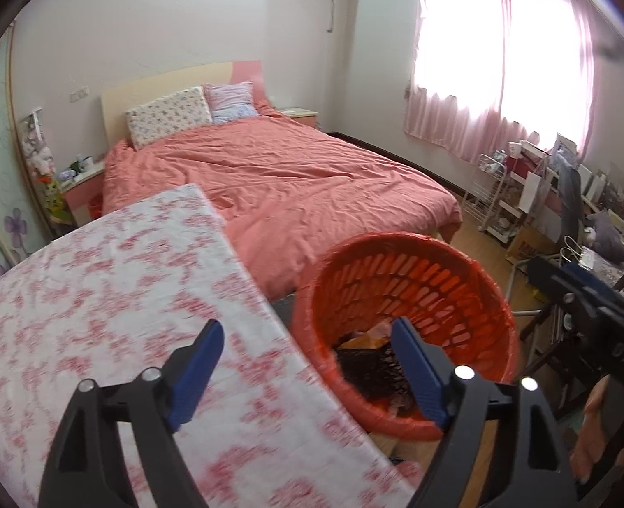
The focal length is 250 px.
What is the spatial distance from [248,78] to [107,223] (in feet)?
7.19

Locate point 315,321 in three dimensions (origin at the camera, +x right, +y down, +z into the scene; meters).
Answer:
(0.004, 0.067, 0.249)

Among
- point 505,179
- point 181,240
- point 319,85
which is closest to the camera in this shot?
point 181,240

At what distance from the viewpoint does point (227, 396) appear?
17.1cm

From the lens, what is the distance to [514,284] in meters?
1.26

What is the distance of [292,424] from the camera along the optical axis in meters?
0.16

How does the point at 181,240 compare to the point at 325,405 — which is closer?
the point at 325,405

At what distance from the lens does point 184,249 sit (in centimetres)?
29.7

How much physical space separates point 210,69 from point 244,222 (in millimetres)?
1845

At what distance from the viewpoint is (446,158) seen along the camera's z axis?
6.803ft

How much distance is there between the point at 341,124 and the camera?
2876 mm

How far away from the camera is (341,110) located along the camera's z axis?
2.77m

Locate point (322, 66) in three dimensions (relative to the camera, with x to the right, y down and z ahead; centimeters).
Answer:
(12.9, -214.1, 230.9)

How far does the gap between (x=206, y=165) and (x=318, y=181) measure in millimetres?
597

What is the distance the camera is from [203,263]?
0.28 meters

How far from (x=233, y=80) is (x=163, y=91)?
24.69 inches

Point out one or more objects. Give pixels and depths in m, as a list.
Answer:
- flowered tabletop [105, 303]: 0.220 m
